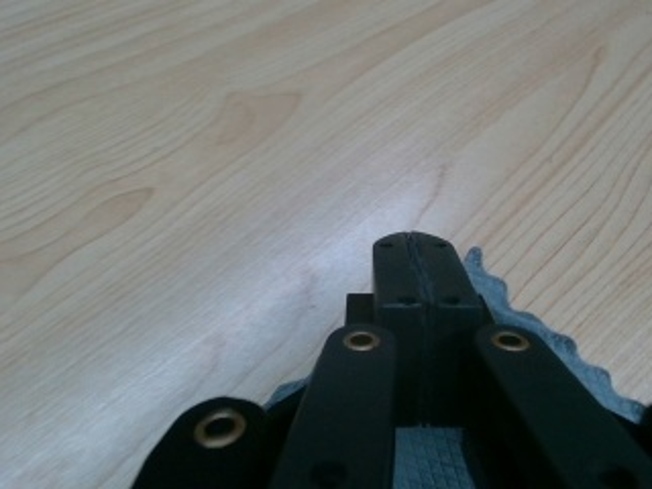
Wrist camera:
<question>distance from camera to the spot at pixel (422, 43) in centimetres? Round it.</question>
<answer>20</answer>
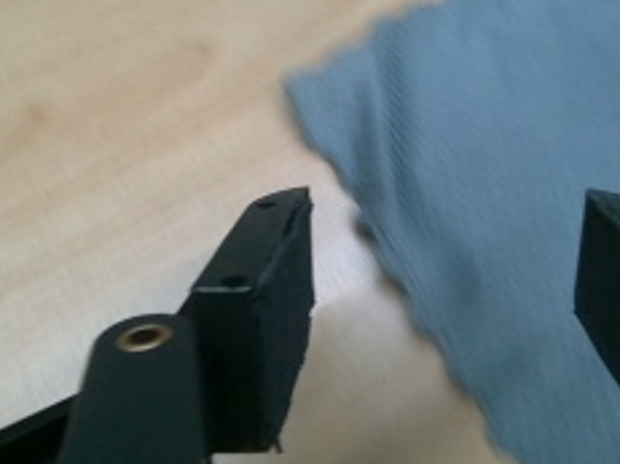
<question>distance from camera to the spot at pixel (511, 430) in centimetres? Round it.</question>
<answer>11</answer>
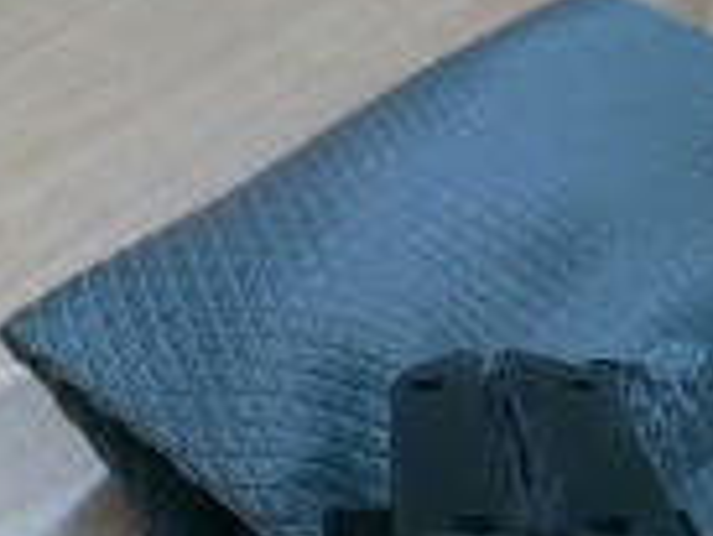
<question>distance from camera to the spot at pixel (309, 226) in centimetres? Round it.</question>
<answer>12</answer>
